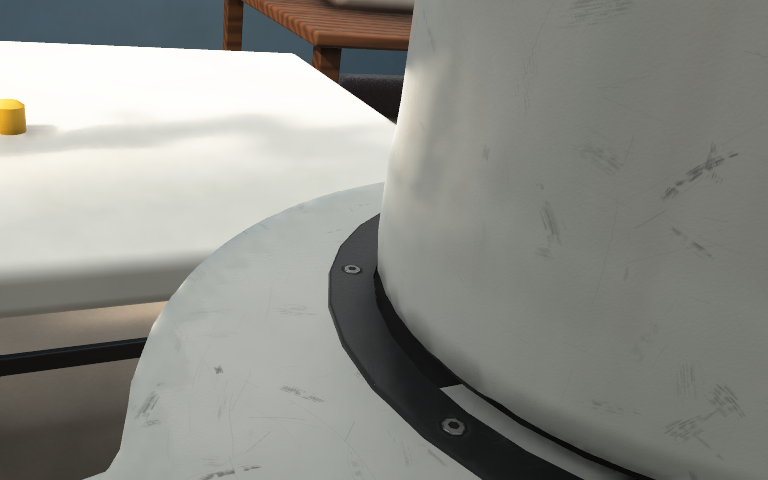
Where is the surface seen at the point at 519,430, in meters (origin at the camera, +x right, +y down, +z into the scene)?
(0.027, 0.038, 0.147)

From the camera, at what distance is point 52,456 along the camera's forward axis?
1.390 metres

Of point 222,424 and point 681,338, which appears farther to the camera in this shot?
point 222,424

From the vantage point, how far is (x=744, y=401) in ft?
0.384

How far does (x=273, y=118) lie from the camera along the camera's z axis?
1022 millimetres

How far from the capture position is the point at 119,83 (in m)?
1.083

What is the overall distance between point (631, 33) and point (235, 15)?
2.785 m

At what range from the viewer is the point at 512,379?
5.42 inches

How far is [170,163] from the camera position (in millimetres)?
810

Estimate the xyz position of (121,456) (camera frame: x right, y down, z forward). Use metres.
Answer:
(-0.046, 0.038, 0.129)

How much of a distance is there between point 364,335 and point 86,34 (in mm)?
3927

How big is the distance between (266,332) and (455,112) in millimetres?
68

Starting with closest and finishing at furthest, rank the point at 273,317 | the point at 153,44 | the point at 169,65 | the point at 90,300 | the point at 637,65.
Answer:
the point at 637,65
the point at 273,317
the point at 90,300
the point at 169,65
the point at 153,44

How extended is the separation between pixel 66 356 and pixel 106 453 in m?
0.205

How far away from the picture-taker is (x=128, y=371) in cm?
165.5

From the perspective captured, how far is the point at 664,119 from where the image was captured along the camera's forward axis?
0.109 m

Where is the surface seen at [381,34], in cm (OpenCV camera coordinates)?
(-0.7, -54.5, 193.3)

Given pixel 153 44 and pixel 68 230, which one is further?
pixel 153 44

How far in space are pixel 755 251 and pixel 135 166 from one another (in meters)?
0.757

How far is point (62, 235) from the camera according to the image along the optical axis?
622 mm

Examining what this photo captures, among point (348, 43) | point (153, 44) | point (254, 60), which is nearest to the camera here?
point (254, 60)

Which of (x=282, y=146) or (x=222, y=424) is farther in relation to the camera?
(x=282, y=146)

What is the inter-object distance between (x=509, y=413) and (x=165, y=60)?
1227mm
